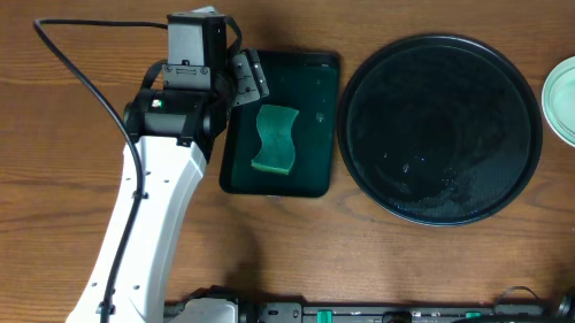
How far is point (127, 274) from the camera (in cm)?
41.8
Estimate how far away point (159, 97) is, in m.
0.508
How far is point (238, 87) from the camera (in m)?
0.679
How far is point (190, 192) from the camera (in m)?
0.499
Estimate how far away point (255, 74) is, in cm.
69.6
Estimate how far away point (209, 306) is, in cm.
66.6
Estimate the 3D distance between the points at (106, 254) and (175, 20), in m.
0.237
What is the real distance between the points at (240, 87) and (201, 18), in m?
0.157
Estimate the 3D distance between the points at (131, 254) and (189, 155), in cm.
9.8
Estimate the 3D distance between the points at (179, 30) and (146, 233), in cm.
21.0
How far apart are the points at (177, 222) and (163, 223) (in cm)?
3.0
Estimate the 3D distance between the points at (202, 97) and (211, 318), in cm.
28.1
